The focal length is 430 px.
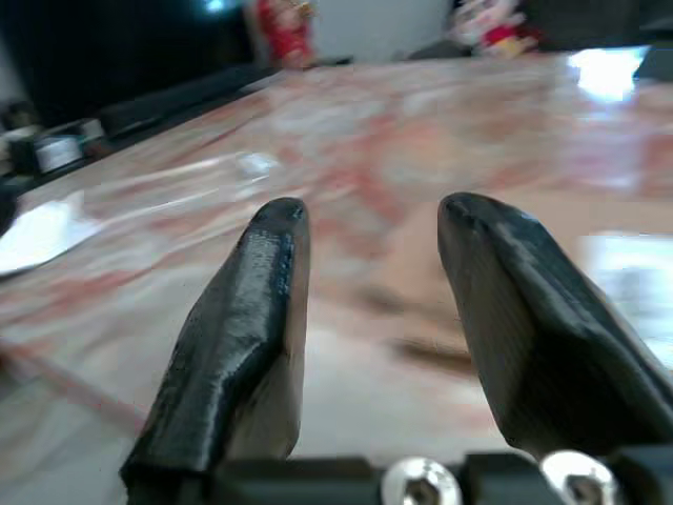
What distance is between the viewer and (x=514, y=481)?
49mm

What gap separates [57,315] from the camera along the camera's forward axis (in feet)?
0.964

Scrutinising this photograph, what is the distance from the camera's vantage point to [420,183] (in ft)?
1.240

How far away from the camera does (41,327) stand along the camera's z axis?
0.931 ft

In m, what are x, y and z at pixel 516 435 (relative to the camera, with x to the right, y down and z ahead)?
(0.031, 0.031, 0.071)

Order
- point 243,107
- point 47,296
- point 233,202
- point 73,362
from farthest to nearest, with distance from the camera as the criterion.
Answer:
1. point 243,107
2. point 233,202
3. point 47,296
4. point 73,362

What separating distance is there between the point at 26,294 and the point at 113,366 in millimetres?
139

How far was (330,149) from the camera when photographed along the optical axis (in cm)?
49.1

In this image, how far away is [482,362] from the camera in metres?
0.078

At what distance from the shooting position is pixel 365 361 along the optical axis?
212 millimetres

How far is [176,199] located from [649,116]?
0.500m

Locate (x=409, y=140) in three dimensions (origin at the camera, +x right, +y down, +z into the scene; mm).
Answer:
(88, -123, 478)

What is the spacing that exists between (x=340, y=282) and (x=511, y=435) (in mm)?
202

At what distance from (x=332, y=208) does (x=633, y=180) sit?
0.239 m

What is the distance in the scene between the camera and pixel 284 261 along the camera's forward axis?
0.212 feet

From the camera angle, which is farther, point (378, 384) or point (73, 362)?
point (73, 362)

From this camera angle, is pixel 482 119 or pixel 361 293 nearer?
pixel 361 293
